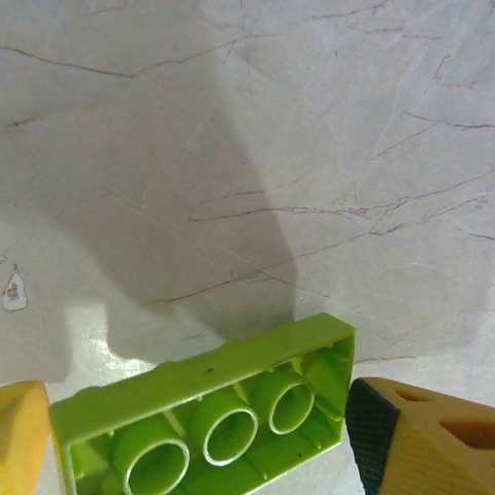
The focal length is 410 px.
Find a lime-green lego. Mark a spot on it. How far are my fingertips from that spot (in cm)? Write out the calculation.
Where the fingertips would meet: at (198, 401), depth ≈ 9.3 cm
Lime-green lego: at (251, 401), depth ≈ 9.0 cm
Ahead = object depth - fingertip depth = 9.0 - 9.3 = -0.3 cm
Right of the fingertips ≈ 1.2 cm
Down from the fingertips ≈ -0.1 cm
Total distance = √(ahead² + right² + down²) = √((-0.3)² + 1.2² + (-0.1)²) = 1.2 cm
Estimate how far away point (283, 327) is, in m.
0.10
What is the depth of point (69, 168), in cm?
8.5
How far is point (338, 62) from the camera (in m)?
0.08
